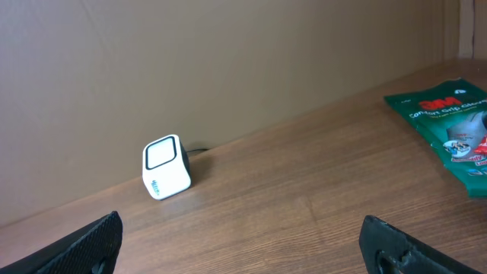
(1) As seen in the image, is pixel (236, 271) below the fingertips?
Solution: Yes.
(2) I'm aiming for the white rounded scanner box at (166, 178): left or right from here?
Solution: That's left.
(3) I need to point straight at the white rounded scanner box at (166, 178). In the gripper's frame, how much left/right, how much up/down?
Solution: It's 15.4 cm left and 21.4 cm down in the gripper's frame.
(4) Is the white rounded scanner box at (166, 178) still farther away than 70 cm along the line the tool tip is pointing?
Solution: no
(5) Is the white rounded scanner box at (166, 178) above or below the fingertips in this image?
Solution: The white rounded scanner box at (166, 178) appears above the fingertips in the image.
